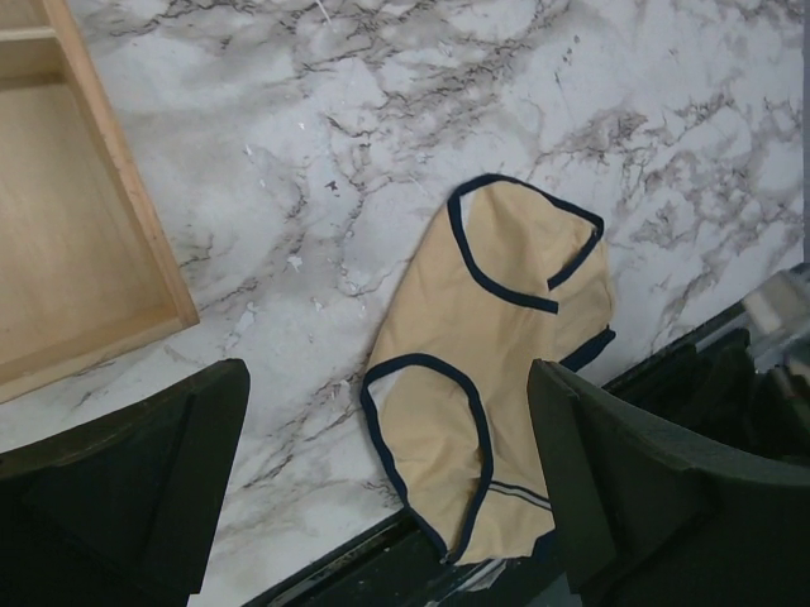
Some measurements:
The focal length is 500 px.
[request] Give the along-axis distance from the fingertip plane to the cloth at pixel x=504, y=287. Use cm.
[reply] 15.2 centimeters
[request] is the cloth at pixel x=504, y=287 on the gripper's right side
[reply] Yep
